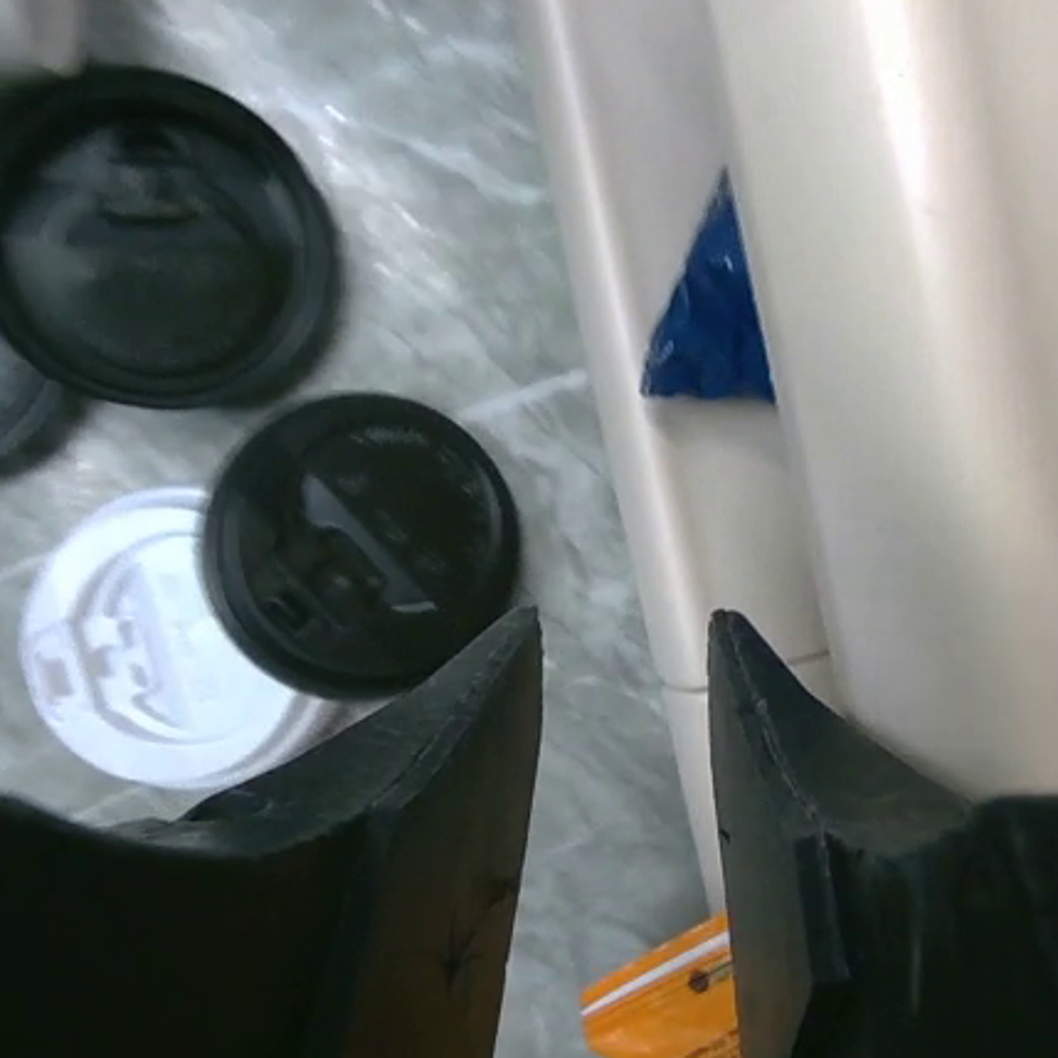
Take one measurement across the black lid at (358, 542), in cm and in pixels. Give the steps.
True size ≈ 8.5 cm
Opposite edges: (234, 639), (480, 448)
Size in the image = √((480 - 234)² + (639 - 448)²) = 311 px
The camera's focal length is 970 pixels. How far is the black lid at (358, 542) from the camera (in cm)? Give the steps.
Depth = focal length · true size / size in the image = 970 · 8.5 / 311 = 26.5 cm
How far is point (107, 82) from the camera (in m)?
0.26
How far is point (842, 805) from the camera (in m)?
0.08
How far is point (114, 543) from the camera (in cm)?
27.2
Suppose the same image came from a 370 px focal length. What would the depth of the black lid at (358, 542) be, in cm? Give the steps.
Depth = focal length · true size / size in the image = 370 · 8.5 / 311 = 10.1 cm
